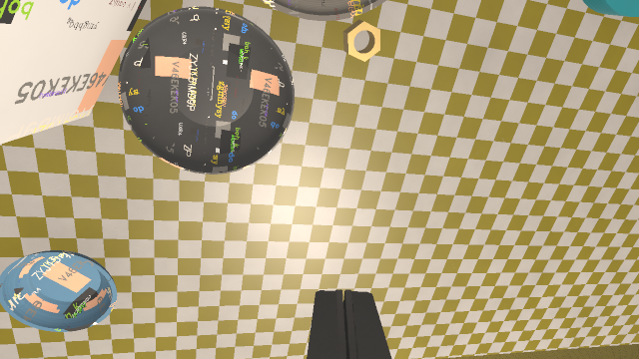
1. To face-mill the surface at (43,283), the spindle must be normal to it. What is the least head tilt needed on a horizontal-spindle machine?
around 90 degrees
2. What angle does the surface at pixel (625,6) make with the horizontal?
around 0 degrees
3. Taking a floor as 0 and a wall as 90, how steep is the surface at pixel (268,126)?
around 45 degrees
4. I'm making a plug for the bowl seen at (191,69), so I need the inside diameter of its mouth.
around 12 centimetres
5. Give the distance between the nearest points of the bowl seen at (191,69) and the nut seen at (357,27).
around 5 centimetres
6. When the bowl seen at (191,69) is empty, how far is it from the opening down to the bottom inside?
around 3 centimetres
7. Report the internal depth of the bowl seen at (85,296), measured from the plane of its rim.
around 2 centimetres
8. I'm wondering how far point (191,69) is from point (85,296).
around 24 centimetres
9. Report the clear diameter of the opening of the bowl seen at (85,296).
around 8 centimetres
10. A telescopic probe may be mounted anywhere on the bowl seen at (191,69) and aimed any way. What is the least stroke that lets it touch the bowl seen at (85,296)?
around 12 centimetres
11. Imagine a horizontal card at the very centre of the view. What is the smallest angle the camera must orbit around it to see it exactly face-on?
around 30 degrees
